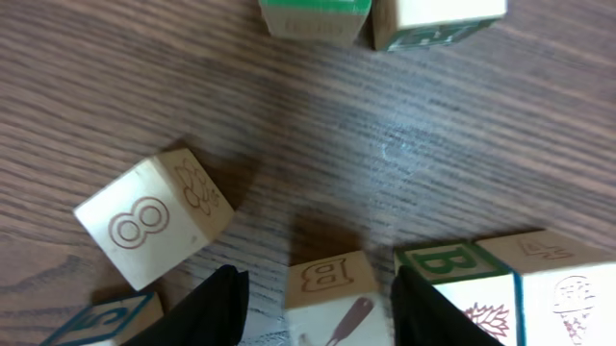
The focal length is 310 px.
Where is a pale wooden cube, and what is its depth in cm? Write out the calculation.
Pixel: (159, 212)
Opposite edges: (126, 173), (186, 257)
Size in pixels = √((186 − 126)² + (257 − 173)²) = 103 px
Real size ≈ 3.0 cm
Depth = focal length × real size ÷ size in pixels = 310 × 3.0 ÷ 103 = 9.0 cm
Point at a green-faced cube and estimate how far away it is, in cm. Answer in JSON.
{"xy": [469, 277], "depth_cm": 9.6}
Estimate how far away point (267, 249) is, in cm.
12.4
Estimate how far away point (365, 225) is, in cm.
12.3
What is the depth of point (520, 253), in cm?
10.6
